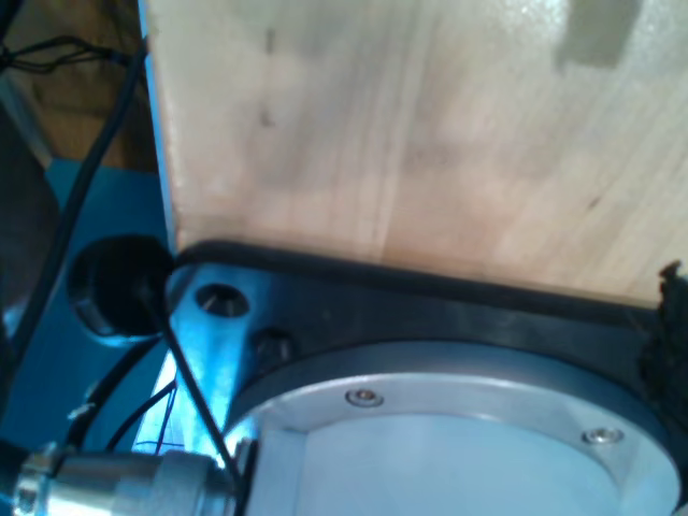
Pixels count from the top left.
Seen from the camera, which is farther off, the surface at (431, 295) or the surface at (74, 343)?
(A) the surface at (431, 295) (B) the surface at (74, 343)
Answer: B
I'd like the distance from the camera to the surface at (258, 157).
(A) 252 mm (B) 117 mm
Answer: B
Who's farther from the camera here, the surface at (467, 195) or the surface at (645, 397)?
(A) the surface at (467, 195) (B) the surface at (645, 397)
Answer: B
